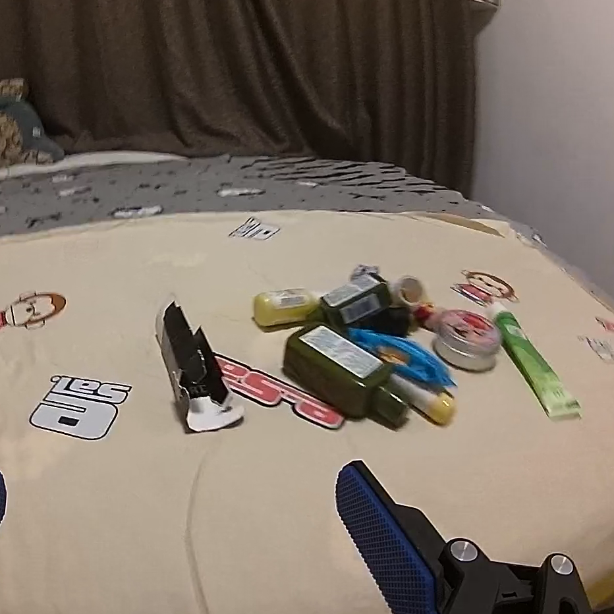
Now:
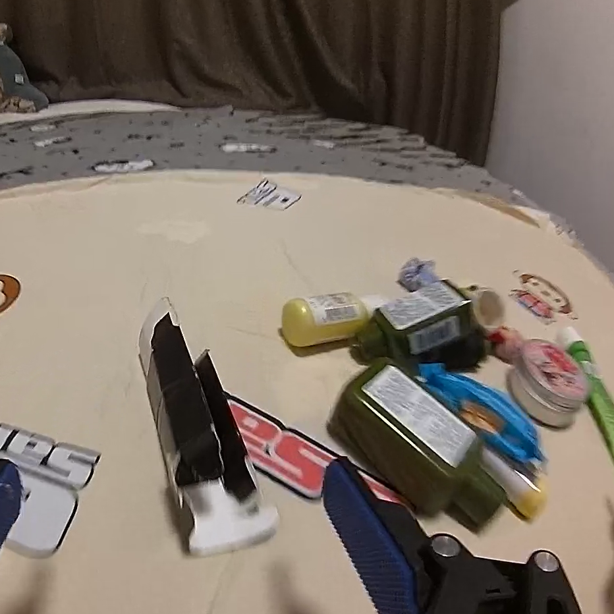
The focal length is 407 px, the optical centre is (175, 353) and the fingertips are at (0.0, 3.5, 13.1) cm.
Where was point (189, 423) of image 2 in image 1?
[185, 352]
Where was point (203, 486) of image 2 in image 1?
[198, 398]
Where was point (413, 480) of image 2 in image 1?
[342, 397]
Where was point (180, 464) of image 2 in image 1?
[181, 377]
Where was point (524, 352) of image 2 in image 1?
[442, 319]
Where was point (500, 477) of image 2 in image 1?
[407, 390]
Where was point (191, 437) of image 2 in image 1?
[187, 358]
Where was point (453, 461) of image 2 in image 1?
[363, 375]
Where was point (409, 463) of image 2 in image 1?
[336, 384]
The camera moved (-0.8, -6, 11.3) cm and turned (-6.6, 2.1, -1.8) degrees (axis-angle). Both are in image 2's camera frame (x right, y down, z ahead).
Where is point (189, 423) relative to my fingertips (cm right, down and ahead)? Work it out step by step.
Match in image 1: (185, 352)
Lens distortion: small
Corrected for the turn = (185, 352) rotated by (6.6, -2.1, 1.8) degrees = (171, 305)
Disparity in y = 305 - 423 = -118 px
Pixels from centre = 305 - 353 = -48 px
Depth = (focal length * move down - pixels from centre * move ahead) / disparity = (407 * (-6) - (-48) * 11.3) / (-118) = (-2442 - (-542.4)) / (-118) = -1899.6 / (-118) = 16.1 cm
Right of the camera = (x - centre x) * depth / focal length = (189 - 175) * 16.1 / 407 = 0.6 cm
Down from the camera = (y - centre y) * depth / focal length = (423 - 353) * 16.1 / 407 = 2.8 cm
Offset = (right, down, depth) - fingertips = (0.6, 2.8, 16.1) - (0.0, 3.5, 13.1) = (0.6, -0.7, 3.0) cm
If I closed now, would that point be between the fingertips? no
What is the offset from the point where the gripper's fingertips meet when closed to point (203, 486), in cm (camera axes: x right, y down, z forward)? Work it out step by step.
Match in image 1: (198, 398)
Lens distortion: small
Corrected for the turn = (198, 398) rotated by (6.6, -2.1, 1.8) degrees = (182, 351)
Disparity in y = 351 - 486 = -135 px
Pixels from centre = 351 - 353 = -2 px
Depth = (focal length * move down - pixels from centre * move ahead) / disparity = (407 * (-6) - (-2) * 11.3) / (-135) = (-2442 - (-22.6)) / (-135) = -2419.4 / (-135) = 17.9 cm
Right of the camera: about 1.3 cm
Down from the camera: about 6.1 cm
Offset = (right, down, depth) - fingertips = (1.3, 6.1, 17.9) - (0.0, 3.5, 13.1) = (1.3, 2.6, 4.8) cm
If I closed now, would that point be between the fingertips? no
